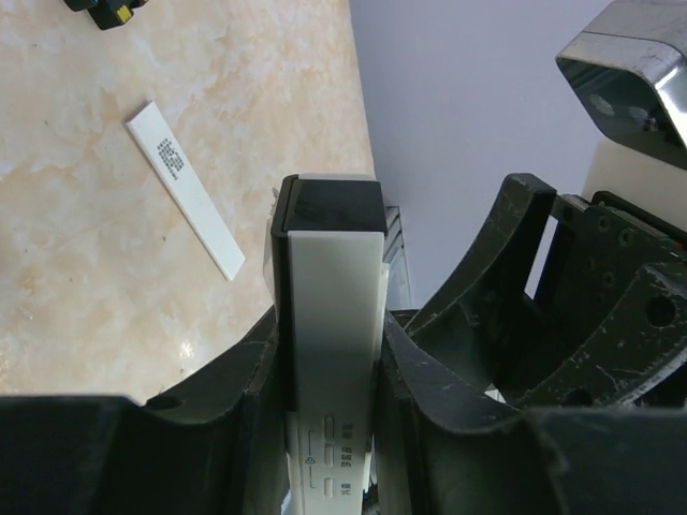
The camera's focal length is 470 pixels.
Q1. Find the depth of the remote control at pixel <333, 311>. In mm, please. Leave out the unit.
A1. 96

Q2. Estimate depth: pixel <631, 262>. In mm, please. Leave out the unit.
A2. 145

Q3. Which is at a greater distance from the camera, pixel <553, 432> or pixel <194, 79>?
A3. pixel <194, 79>

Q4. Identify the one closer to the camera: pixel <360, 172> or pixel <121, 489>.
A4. pixel <121, 489>

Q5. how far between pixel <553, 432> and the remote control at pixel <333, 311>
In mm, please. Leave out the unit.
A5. 65

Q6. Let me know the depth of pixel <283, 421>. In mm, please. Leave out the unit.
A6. 109

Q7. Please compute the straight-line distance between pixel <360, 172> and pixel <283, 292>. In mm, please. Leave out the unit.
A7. 571

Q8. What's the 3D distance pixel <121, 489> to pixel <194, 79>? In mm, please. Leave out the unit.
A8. 357

